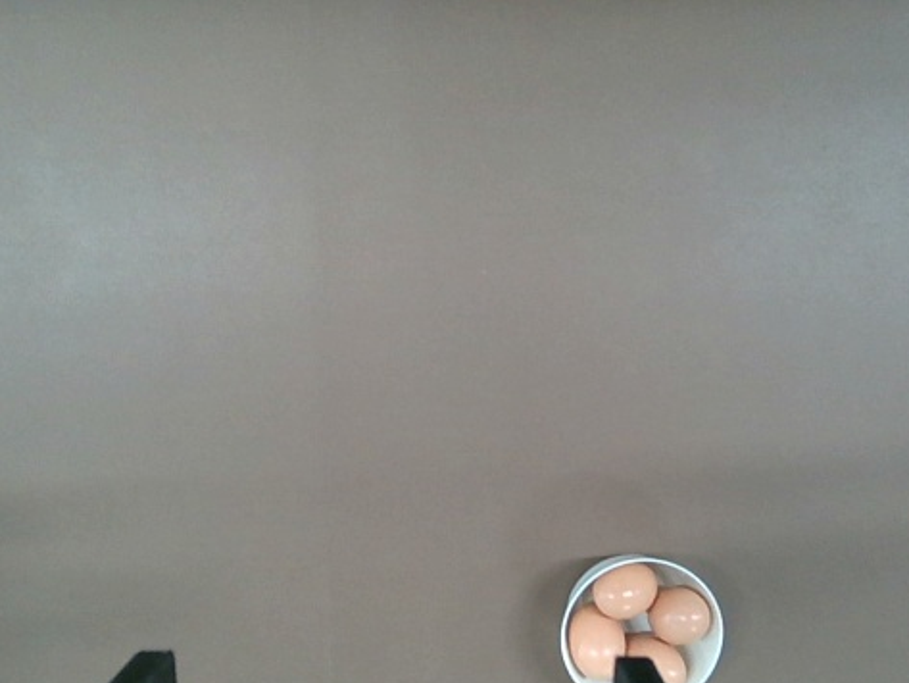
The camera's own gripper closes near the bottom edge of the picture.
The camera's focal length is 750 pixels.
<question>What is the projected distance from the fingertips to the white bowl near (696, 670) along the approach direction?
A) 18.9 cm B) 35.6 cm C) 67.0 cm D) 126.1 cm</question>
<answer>B</answer>
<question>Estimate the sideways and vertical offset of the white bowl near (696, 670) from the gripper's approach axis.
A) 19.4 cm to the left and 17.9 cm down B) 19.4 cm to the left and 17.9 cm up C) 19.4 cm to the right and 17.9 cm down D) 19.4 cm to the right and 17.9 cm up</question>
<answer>C</answer>
